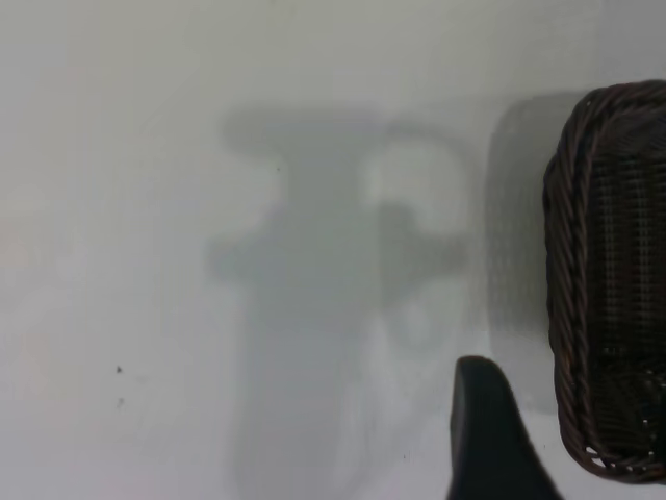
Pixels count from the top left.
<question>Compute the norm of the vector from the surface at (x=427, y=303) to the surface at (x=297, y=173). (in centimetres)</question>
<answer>About 11.9 centimetres.</answer>
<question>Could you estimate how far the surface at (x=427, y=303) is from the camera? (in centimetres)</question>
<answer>About 41.4 centimetres.</answer>
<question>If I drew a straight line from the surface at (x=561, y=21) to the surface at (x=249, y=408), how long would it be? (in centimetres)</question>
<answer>About 31.6 centimetres.</answer>
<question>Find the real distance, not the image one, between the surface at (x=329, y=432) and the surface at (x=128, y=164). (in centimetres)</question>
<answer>About 21.5 centimetres.</answer>
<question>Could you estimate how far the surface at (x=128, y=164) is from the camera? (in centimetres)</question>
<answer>About 40.3 centimetres.</answer>
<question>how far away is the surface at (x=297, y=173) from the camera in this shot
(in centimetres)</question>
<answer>About 40.6 centimetres.</answer>
